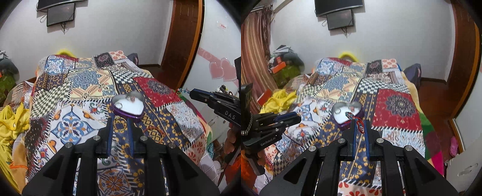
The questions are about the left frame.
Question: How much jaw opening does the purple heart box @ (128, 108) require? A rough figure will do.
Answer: 96 mm.

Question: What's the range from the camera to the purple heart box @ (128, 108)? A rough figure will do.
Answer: 259 mm.

